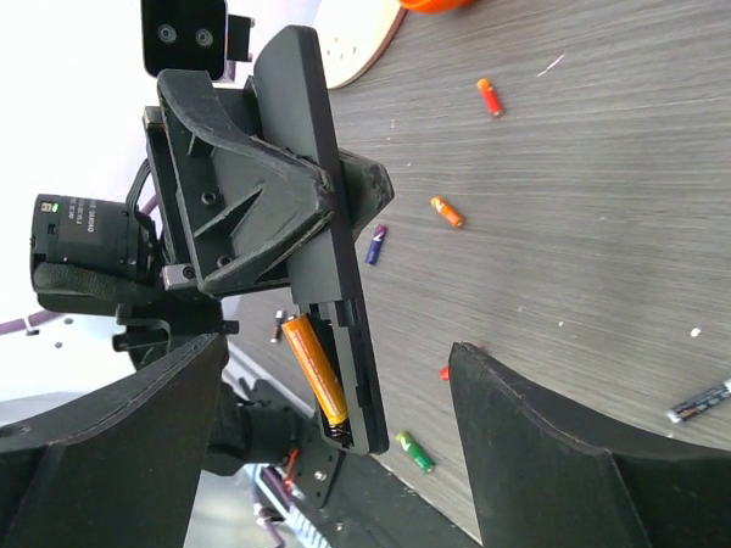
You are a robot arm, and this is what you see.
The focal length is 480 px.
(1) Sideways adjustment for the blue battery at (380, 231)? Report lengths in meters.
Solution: 0.041 m to the right
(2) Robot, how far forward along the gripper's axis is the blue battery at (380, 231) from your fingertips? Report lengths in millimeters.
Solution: 288 mm
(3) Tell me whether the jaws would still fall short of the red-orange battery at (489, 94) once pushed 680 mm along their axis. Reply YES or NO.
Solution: NO
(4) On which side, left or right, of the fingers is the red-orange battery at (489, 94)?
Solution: right
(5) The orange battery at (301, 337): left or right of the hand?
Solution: left
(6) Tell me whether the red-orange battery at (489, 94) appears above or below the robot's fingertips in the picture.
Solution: above
